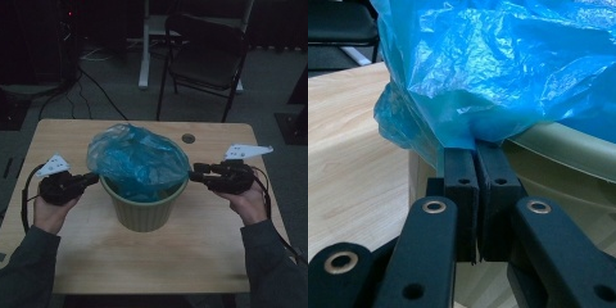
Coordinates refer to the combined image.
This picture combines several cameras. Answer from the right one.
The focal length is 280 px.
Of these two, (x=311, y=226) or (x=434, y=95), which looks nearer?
(x=434, y=95)

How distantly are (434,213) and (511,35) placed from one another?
8.7cm

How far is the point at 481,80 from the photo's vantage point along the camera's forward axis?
0.10 metres

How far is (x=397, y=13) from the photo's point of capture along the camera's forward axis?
0.12 m

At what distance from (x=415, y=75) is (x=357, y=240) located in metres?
0.20

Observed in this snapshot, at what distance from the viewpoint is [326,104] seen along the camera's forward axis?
1.275ft

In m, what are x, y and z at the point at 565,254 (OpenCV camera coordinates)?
(0.021, 0.020, 0.058)

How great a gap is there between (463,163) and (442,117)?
0.067 feet

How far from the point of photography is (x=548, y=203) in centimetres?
7.6

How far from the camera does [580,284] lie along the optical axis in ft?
0.17

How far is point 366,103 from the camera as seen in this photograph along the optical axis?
0.41 metres

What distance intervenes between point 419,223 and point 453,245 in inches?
0.41

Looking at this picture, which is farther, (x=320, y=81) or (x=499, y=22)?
(x=320, y=81)

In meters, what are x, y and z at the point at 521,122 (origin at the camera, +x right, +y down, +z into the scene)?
(0.021, -0.011, 0.100)

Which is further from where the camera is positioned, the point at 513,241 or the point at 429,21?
the point at 429,21

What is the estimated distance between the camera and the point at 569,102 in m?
0.12

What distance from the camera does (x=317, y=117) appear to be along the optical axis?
0.36 meters
